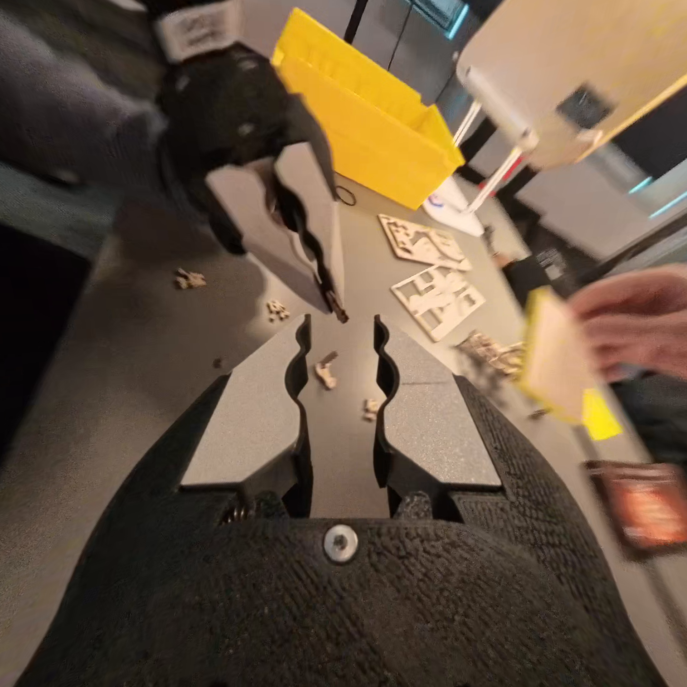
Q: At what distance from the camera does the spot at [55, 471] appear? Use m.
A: roughly 0.149m
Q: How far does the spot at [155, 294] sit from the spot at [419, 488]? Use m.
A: roughly 0.234m
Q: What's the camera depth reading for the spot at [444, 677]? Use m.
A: roughly 0.037m
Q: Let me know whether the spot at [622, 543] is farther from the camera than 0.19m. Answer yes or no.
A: yes
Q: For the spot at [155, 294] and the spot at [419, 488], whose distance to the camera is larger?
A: the spot at [155, 294]
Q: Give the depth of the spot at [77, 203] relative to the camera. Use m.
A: roughly 0.966m
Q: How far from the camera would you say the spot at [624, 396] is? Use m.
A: roughly 2.315m
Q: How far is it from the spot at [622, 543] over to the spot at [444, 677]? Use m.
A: roughly 0.467m
